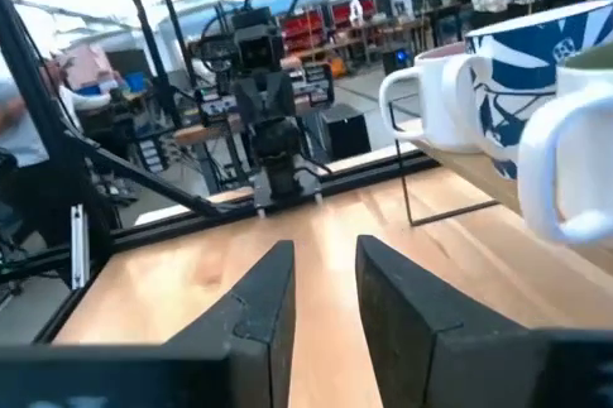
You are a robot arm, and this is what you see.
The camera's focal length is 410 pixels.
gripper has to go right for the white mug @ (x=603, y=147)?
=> Yes
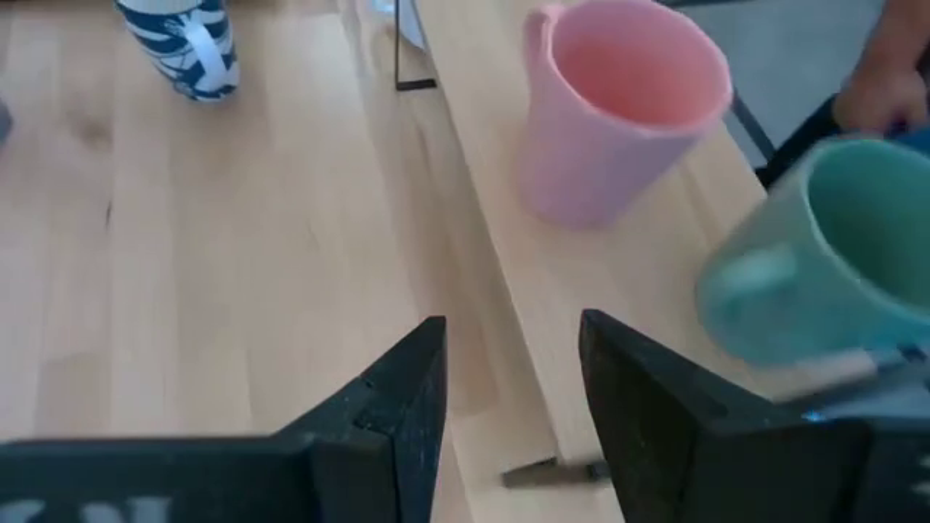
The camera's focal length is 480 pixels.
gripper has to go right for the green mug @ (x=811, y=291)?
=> Yes
